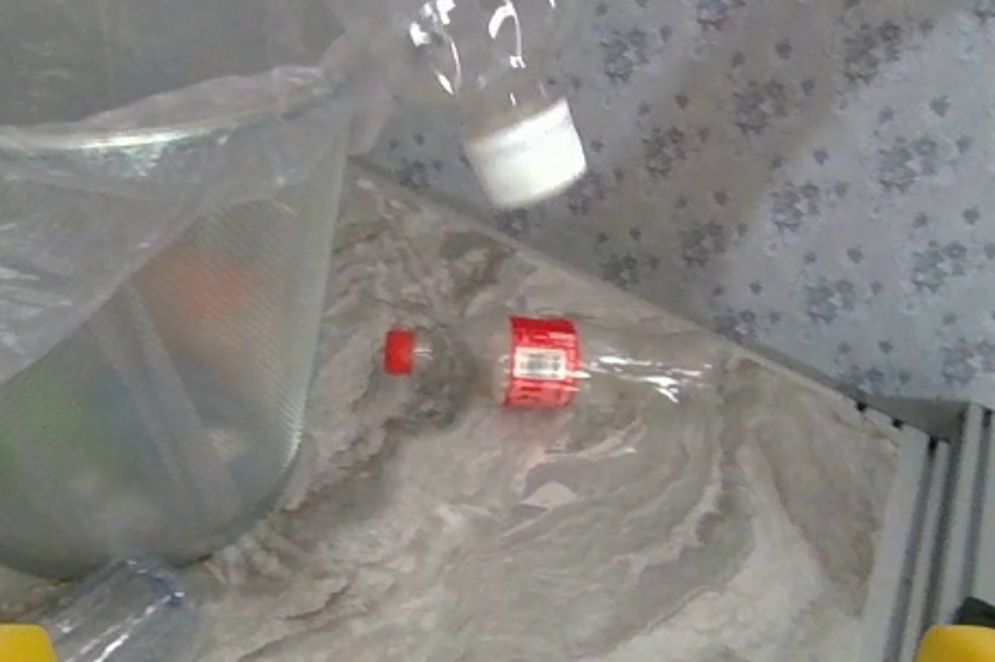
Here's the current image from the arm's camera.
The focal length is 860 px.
Find the red-label bottle in the camera frame (x right, y down, z forward) and report its coordinates in inches. Answer: (1.8, 0.2, 22.1)
